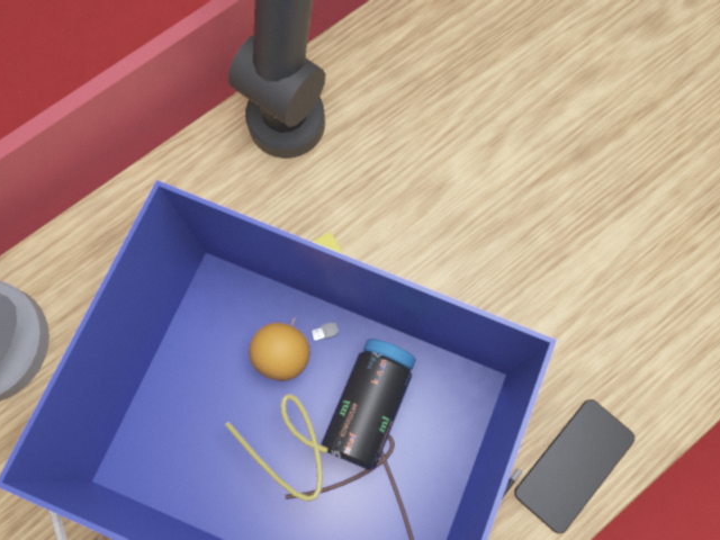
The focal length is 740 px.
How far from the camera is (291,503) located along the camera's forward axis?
32.80 inches

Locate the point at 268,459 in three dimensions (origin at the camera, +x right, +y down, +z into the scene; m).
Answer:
(-0.104, 0.216, 0.846)

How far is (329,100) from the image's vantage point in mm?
971

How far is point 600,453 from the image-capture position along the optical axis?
840 mm

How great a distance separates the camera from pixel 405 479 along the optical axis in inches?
33.03

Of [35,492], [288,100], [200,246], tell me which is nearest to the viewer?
[35,492]

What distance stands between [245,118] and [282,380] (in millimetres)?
332

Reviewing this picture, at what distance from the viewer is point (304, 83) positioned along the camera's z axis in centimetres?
81.7

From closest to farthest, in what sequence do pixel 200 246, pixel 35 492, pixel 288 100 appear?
pixel 35 492, pixel 288 100, pixel 200 246

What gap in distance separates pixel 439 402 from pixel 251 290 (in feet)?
0.855

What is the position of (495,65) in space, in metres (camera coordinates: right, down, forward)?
(0.180, -0.272, 0.984)

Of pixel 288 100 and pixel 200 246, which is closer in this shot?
pixel 288 100

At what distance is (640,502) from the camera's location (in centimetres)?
149.9

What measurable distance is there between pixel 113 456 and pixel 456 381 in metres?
0.401

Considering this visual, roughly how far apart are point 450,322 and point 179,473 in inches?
14.11

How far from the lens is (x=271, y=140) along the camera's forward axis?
918mm

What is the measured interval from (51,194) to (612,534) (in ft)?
4.004

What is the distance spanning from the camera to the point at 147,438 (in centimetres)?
85.3

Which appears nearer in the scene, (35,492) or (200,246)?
(35,492)

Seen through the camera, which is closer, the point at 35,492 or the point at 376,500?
the point at 35,492

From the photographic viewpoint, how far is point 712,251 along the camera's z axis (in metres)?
0.913

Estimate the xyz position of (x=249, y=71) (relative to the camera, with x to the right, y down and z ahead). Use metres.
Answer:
(-0.122, -0.219, 0.822)

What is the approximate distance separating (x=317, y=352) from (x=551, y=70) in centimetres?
48.6
